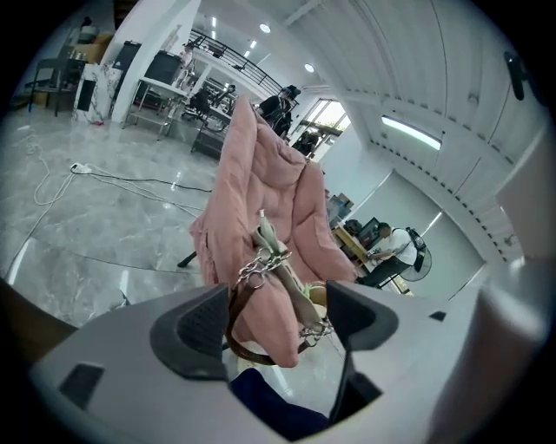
Of the spot at 335,260 and the spot at 180,205, the one in front from the camera's view is the spot at 335,260.
Of the spot at 316,181 and the spot at 347,195, the one sitting further away is the spot at 347,195.
Of the two, the spot at 166,253 and the spot at 376,178, the one nearest the camera is the spot at 166,253.
The depth at the spot at 297,151 is 62 centimeters.
Going straight from the spot at 166,253 to the spot at 297,151 covers 91 centimeters.
